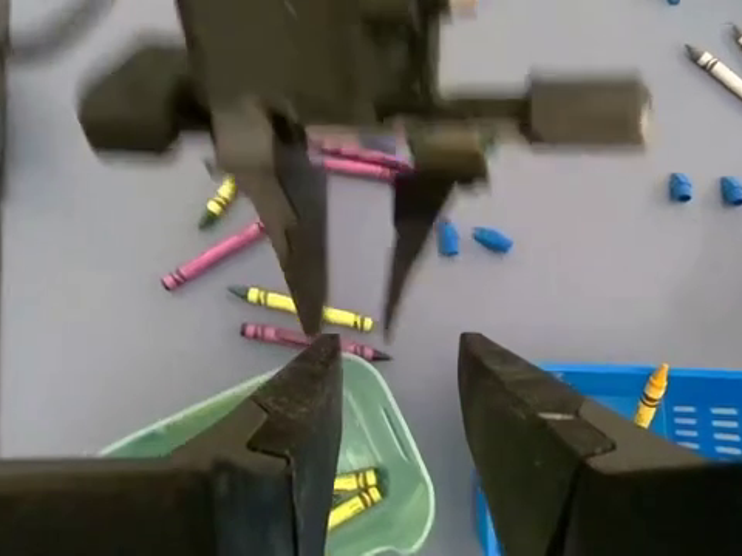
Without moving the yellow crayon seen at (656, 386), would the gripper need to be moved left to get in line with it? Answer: No
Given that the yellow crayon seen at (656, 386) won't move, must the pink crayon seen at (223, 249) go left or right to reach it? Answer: Right
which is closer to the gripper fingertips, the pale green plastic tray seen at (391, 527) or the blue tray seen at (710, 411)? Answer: The pale green plastic tray
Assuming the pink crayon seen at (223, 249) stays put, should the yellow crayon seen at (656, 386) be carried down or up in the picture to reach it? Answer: Up
